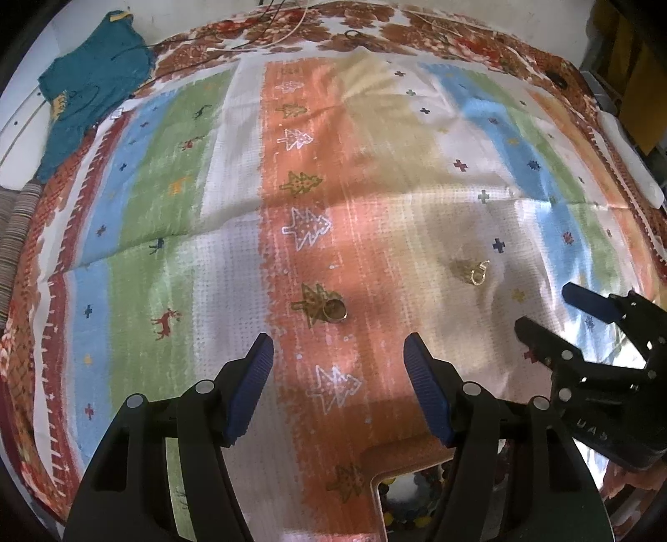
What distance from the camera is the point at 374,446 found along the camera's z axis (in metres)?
0.166

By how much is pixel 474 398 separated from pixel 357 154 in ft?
0.855

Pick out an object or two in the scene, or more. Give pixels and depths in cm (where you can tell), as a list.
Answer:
- striped cloth (166, 208): 22.9 cm
- metal tin (389, 491): 14.0 cm
- red floral cover (458, 37)
- teal garment (91, 84)

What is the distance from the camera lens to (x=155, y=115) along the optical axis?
30.5 cm

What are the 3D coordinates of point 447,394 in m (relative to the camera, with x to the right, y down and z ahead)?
(0.037, 0.041, 0.075)

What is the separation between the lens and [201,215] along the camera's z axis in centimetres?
22.6

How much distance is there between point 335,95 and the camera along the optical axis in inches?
12.13

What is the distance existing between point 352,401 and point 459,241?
0.576 ft

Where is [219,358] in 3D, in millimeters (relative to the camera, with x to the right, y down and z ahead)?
(-93, 66, 178)

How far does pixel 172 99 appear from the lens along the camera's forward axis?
32.1 cm

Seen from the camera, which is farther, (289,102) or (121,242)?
(289,102)

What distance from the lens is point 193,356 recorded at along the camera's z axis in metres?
0.178

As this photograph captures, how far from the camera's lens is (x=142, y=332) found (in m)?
0.182

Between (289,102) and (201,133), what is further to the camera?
(289,102)

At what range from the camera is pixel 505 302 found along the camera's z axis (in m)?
0.207

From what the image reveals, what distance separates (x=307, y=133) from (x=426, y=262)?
20.4 centimetres

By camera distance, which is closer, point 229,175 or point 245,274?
point 245,274

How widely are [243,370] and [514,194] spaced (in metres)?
0.318
